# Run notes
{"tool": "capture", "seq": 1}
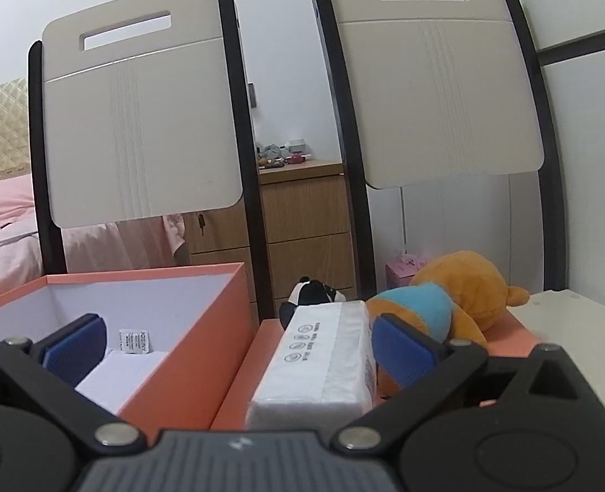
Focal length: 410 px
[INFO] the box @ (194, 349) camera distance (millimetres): 289
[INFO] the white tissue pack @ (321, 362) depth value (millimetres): 214
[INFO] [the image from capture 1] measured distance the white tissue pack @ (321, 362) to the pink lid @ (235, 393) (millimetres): 167
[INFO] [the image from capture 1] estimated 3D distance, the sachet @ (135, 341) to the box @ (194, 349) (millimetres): 277
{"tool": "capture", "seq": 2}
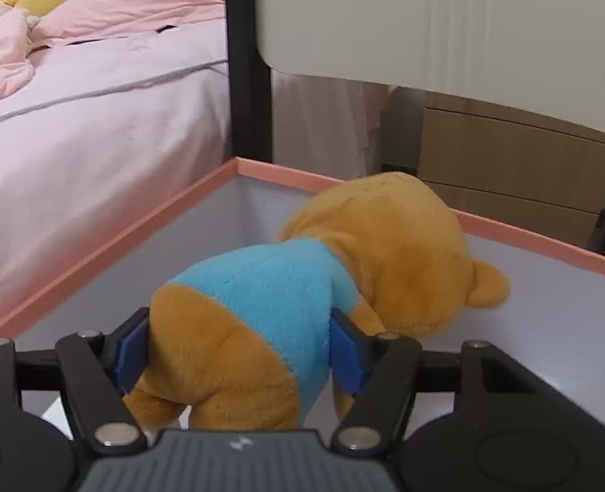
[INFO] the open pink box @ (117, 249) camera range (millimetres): 224
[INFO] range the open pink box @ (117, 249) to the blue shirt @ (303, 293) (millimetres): 146
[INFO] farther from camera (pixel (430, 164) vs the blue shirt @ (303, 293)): pixel (430, 164)
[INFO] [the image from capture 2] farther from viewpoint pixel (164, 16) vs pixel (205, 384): pixel (164, 16)
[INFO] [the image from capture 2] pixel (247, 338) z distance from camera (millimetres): 114
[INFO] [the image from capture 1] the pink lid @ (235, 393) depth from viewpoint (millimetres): 350
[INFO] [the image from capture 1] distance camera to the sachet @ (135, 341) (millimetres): 517
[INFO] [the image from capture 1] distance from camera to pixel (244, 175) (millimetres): 521
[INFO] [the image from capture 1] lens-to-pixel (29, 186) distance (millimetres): 887
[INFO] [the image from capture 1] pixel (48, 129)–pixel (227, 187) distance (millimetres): 296
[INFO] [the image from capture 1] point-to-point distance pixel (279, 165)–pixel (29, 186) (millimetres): 720
